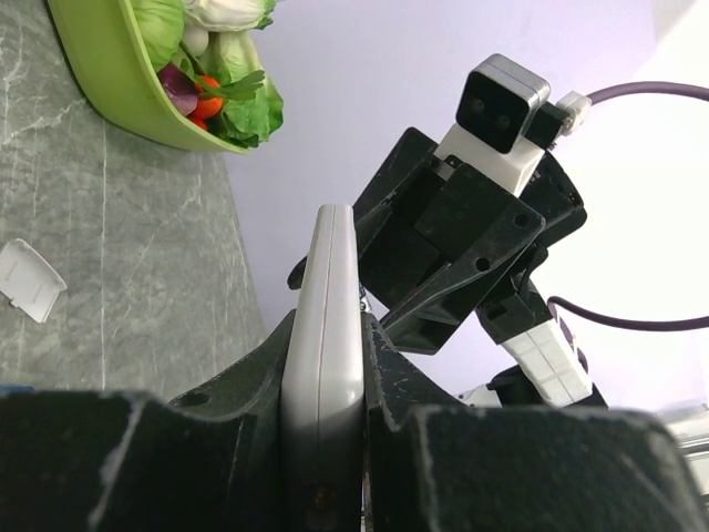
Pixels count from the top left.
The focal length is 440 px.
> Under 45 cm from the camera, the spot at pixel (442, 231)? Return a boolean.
true
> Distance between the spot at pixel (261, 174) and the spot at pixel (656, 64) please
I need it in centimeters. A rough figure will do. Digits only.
81
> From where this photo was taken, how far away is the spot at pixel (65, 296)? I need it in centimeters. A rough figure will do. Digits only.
32
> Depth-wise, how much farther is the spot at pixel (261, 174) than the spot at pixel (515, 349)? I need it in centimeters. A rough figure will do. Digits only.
43
